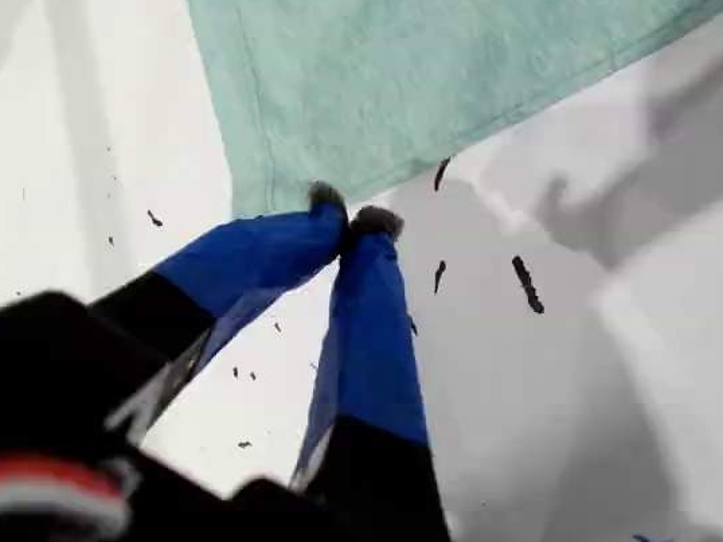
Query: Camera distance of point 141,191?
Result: 25.6 centimetres.
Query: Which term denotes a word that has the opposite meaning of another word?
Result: Antonym
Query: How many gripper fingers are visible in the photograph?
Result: Two fingers
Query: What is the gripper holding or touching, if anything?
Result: Apparently the edge of a pale green cloth
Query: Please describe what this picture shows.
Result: A gripper with blue-covered fingers is positioned at the edge of a pale green cloth lying on a white surface with scattered dark marks.
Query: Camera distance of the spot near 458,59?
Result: 17.6 centimetres.
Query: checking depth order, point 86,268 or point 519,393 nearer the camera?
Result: Point 519,393.
